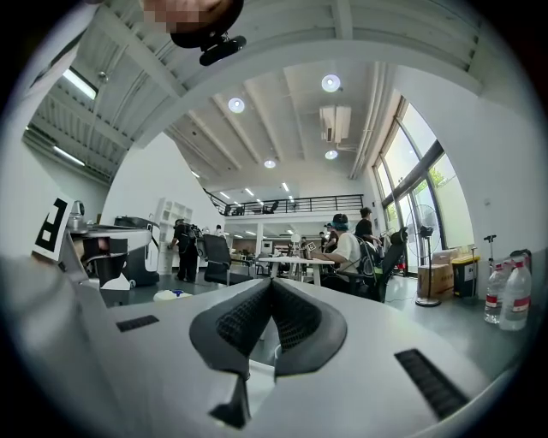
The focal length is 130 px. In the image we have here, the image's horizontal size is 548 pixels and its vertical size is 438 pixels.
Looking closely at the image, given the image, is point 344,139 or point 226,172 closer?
point 344,139

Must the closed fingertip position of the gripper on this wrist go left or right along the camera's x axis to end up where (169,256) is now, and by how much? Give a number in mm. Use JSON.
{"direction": "left", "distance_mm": 2439}

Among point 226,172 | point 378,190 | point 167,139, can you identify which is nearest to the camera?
point 167,139

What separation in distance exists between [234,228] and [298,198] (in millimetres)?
4030

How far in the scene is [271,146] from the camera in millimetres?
5874

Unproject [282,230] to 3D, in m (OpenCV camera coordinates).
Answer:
(0.464, 0.743, 6.918)

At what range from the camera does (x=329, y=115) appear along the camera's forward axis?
11.351 feet

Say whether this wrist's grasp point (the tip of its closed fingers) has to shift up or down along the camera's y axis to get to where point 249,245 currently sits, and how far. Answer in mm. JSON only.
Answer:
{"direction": "down", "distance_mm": 1614}

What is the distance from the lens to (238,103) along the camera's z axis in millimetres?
3086

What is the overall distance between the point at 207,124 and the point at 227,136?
103.9cm

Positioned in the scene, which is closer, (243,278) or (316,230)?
(243,278)

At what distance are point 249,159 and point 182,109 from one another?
19.246 ft

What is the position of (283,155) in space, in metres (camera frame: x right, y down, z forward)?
(0.486, -3.166, 6.260)

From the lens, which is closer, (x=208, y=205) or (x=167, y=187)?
(x=167, y=187)

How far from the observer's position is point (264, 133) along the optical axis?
5154 millimetres

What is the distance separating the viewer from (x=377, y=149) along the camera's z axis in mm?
3662

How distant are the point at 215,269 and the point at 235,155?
644.4cm

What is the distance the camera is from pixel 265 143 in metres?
5.705

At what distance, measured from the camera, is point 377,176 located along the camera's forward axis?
4374 millimetres

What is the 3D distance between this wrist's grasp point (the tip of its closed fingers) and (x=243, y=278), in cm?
166.7

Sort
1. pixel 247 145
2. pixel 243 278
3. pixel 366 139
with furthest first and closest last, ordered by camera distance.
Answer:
pixel 247 145 → pixel 366 139 → pixel 243 278

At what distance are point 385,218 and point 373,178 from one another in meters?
1.732

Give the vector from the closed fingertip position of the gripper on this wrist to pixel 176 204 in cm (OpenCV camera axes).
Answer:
(-266.9, -40.4, 294.7)

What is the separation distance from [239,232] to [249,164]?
3.995 m

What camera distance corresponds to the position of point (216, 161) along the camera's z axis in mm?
6508

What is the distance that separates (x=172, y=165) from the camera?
2922 millimetres

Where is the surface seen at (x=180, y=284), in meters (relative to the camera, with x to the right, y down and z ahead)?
(-1.720, 1.239, 1.898)
